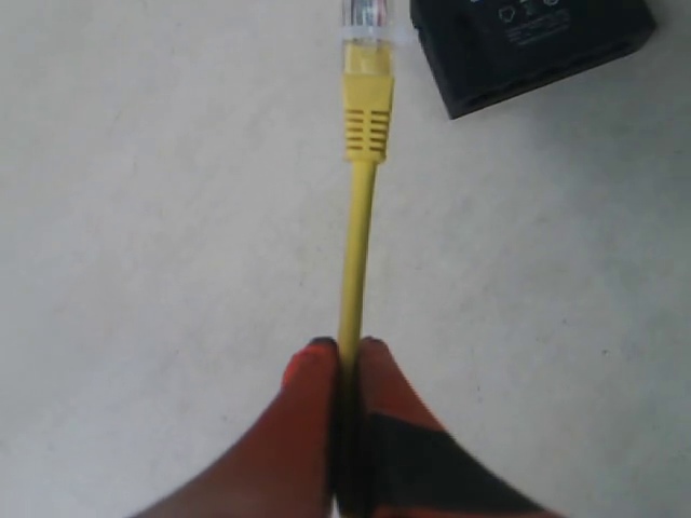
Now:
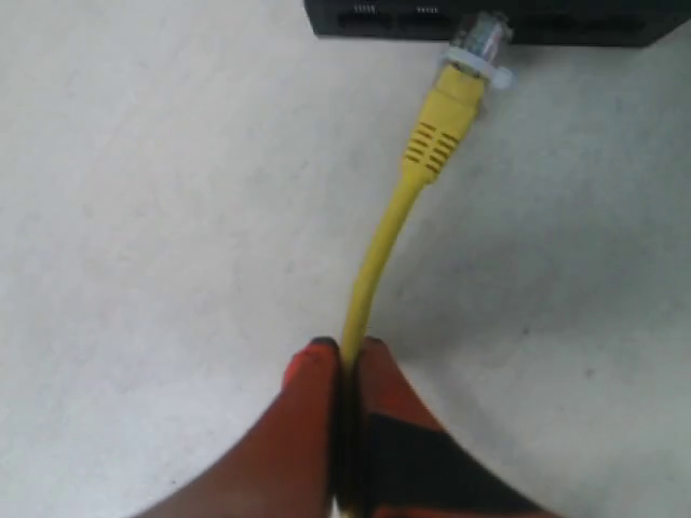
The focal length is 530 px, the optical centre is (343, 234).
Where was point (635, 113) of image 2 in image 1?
[641, 196]
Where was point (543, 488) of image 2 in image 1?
[570, 424]
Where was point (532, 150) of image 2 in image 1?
[576, 212]
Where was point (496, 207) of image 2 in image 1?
[551, 244]
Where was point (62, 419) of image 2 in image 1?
[268, 345]
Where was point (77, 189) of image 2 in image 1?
[296, 207]
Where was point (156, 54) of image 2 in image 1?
hidden
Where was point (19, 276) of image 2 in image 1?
[254, 255]
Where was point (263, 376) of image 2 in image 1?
[396, 332]
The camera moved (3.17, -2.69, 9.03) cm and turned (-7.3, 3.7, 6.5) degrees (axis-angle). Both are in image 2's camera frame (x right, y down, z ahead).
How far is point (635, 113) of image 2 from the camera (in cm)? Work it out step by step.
Same point in image 1: (641, 196)
Lens distortion: small
Without the rotation = (641, 196) rotated by (7.3, -3.7, -6.5) degrees = (593, 98)
Parallax in x = 593 - 635 = -42 px
Pixels from centre = 593 - 343 = 250 px
Depth = (focal length * move right - pixels from centre * move ahead) / parallax = (530 * 3.17 - 250 * 9.03) / (-42) = (1680.1 - 2257.5) / (-42) = -577.4 / (-42) = 13.7 cm
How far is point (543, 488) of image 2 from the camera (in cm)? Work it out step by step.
Same point in image 1: (570, 424)
Lens distortion: small
Without the rotation = (570, 424) rotated by (7.3, -3.7, -6.5) degrees = (539, 324)
Parallax in y = 324 - 488 = -164 px
Pixels from centre = 324 - 234 = 90 px
Depth = (focal length * move down - pixels from centre * move ahead) / parallax = (530 * (-2.69) - 90 * 9.03) / (-164) = (-1425.7 - 812.7) / (-164) = -2238.4 / (-164) = 13.6 cm
